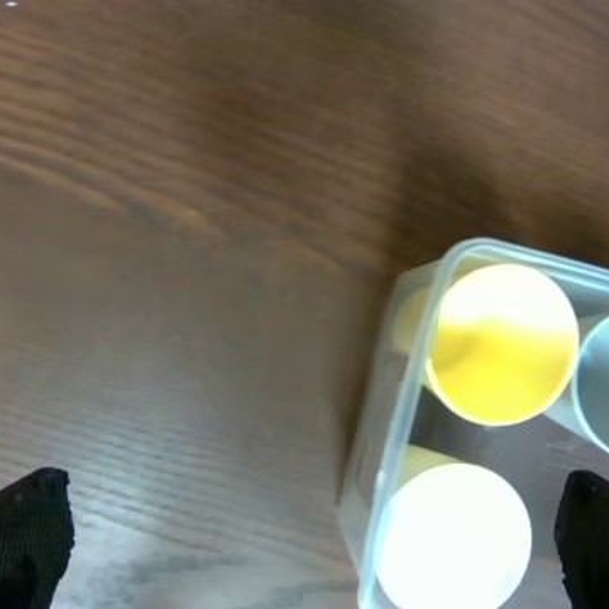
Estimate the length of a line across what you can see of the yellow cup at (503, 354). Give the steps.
Real size ≈ 7.9 cm
Edges: (486, 423), (525, 267)
Apparent size = √((525 − 486)² + (423 − 267)²) = 161 px
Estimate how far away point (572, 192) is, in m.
0.360
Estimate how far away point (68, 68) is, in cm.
30.7
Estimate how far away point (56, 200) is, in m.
0.307
